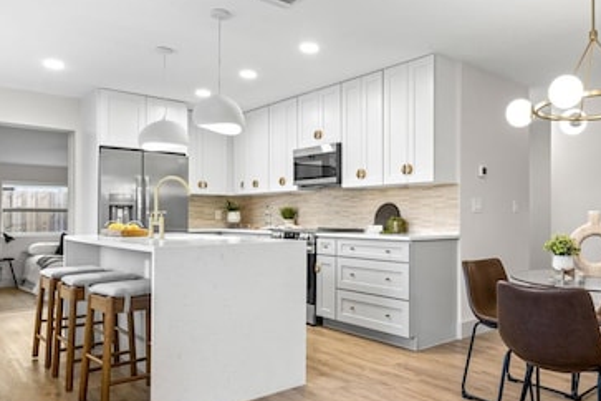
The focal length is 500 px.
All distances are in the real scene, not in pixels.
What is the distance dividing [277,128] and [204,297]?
369 cm

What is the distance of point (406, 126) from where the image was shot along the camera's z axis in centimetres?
441

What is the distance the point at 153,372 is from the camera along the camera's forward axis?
2614 mm

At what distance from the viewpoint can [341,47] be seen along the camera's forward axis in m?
4.12

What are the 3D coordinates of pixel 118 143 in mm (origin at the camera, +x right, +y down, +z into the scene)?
(-1939, -614, 5923)

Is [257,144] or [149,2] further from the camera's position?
[257,144]

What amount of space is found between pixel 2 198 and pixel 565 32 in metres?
8.48

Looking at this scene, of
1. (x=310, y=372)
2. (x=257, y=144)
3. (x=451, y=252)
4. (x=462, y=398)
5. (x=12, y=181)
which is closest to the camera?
(x=462, y=398)

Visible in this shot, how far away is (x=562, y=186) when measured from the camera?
5.40 m

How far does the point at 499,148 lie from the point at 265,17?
254 centimetres

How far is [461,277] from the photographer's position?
4.28m

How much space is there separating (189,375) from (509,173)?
141 inches

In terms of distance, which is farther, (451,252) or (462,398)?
(451,252)

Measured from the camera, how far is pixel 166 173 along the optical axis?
20.7 feet

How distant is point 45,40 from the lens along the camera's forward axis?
4355 millimetres

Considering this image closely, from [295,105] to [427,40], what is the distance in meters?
2.25

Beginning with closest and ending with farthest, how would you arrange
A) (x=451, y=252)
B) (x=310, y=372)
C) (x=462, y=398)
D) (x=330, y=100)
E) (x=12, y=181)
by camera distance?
(x=462, y=398), (x=310, y=372), (x=451, y=252), (x=330, y=100), (x=12, y=181)

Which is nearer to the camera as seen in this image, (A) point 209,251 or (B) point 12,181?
(A) point 209,251

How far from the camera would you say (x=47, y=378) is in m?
3.56

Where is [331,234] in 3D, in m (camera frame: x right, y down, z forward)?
(0.32, 0.32, 4.68)

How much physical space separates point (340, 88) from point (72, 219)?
3446mm

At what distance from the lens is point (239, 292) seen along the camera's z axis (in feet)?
9.46

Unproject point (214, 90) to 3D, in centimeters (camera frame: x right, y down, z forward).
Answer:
(-89, -119, 573)
